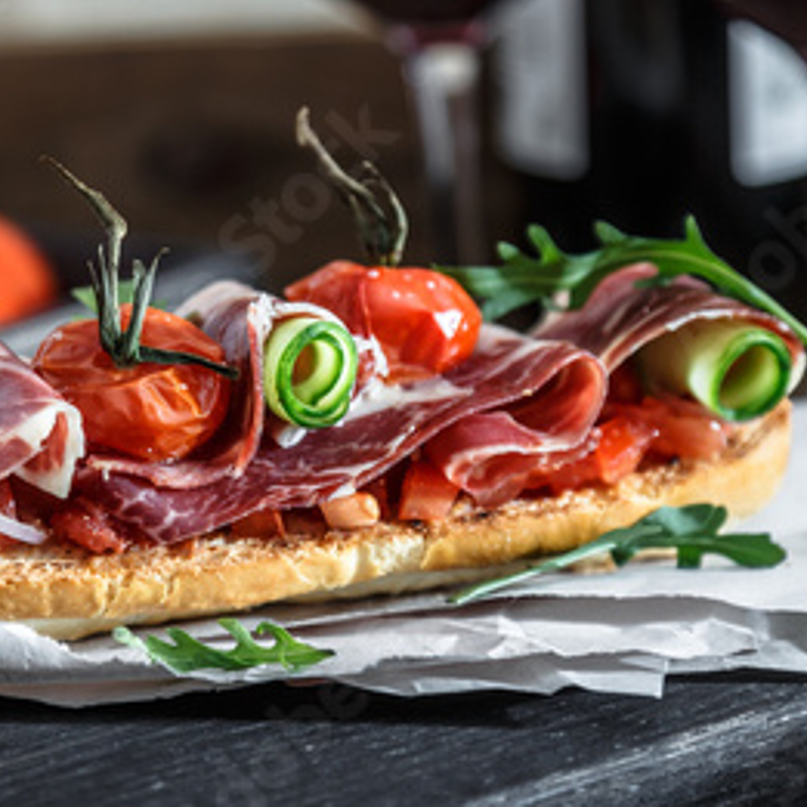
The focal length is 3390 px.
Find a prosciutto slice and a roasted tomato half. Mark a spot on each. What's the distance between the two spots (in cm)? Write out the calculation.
Prosciutto slice: at (372, 437), depth ~ 56.5 cm
Roasted tomato half: at (140, 388), depth ~ 55.6 cm
Difference in the image plane ~ 3.9 cm
Depth difference = 56.5 - 55.6 = 0.9 cm
Distance = sqrt(difference in the image plane**2 + depth difference**2) = sqrt(3.9**2 + 0.9**2) = 4.0 cm
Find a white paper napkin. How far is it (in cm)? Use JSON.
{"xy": [369, 632], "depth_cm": 56.3}
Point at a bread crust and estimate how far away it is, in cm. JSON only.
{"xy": [205, 570], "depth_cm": 56.0}
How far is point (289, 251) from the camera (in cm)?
103.4
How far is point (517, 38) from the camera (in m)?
0.91
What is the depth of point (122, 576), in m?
0.56
